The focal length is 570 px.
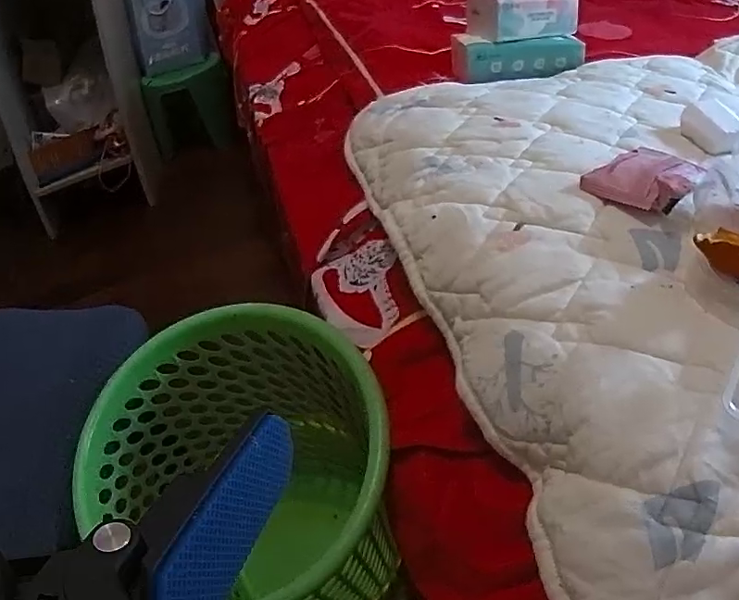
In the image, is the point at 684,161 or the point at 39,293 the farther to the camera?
the point at 39,293

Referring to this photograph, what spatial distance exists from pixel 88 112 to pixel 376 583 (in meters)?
1.471

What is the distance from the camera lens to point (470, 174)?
45.2 cm

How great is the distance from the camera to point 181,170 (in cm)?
168.8

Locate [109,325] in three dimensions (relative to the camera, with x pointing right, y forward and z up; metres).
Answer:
(-0.268, 0.541, -0.030)

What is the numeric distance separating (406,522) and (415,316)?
0.152m

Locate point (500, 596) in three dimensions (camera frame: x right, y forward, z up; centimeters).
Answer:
(5.9, 26.3, -15.5)

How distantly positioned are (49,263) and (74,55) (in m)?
0.606

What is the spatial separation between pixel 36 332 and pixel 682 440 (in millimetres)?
604

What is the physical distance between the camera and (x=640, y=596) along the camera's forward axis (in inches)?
8.43

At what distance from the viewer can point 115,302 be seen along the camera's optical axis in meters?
1.295

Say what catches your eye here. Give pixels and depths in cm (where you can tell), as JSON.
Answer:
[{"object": "pink packet", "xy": [632, 178], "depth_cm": 37.0}, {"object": "green mesh bin", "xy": [188, 393]}, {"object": "orange wrapper", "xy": [731, 253], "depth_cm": 28.4}]

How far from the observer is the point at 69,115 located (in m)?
1.417

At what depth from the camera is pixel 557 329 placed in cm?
31.6

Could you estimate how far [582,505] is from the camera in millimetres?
251

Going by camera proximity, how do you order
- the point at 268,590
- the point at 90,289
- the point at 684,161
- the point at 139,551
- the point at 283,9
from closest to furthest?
the point at 139,551
the point at 684,161
the point at 268,590
the point at 283,9
the point at 90,289

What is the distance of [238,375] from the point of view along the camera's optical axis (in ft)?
1.749

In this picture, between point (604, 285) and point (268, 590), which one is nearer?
point (604, 285)
